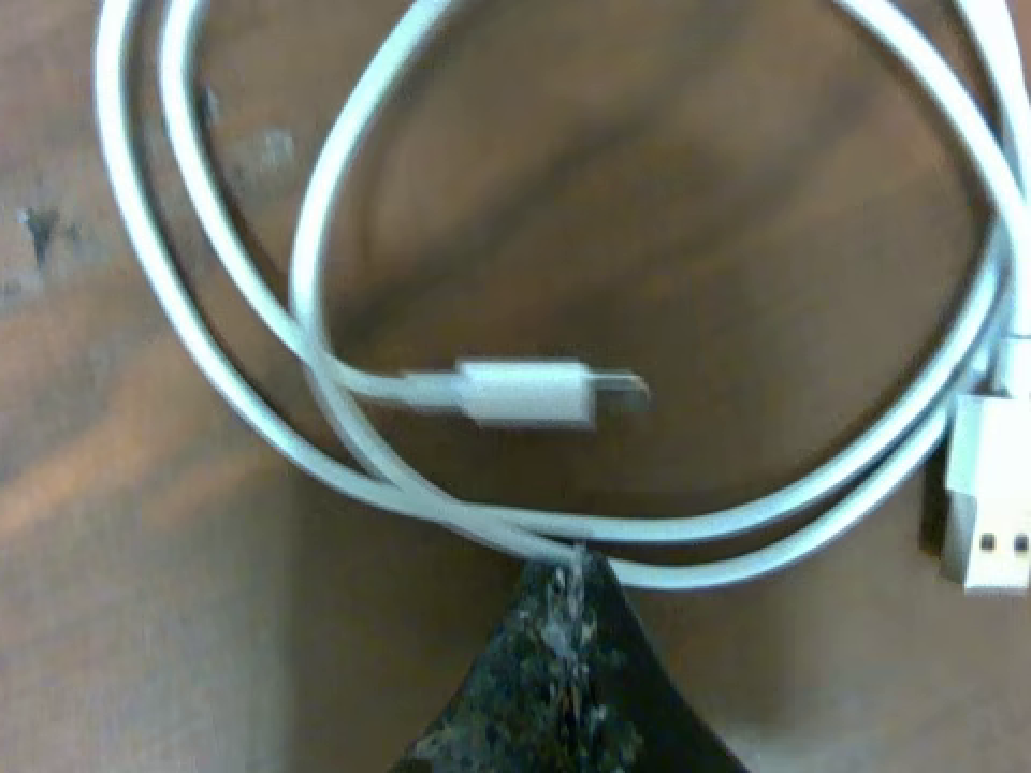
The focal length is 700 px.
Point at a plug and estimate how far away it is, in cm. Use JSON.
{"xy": [1006, 436], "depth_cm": 9.6}
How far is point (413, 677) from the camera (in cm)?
9.7
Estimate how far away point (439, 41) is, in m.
0.10
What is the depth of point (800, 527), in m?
0.10
